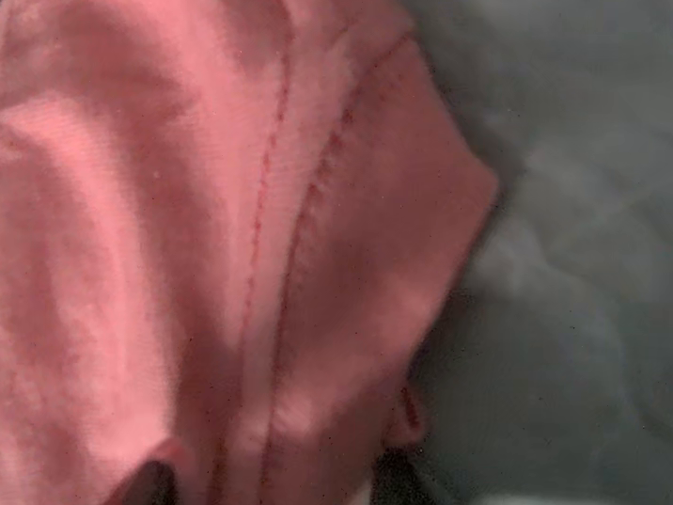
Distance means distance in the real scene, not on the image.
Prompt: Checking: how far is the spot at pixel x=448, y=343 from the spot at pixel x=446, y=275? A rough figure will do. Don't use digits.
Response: sixteen millimetres

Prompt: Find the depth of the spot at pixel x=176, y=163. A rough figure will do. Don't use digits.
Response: eighty-four millimetres

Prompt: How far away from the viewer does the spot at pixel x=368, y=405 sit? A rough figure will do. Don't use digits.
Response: eighty-six millimetres

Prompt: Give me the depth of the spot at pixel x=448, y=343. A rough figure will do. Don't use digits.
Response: ninety-five millimetres

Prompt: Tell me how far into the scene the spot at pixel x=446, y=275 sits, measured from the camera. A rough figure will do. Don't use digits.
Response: eighty-two millimetres

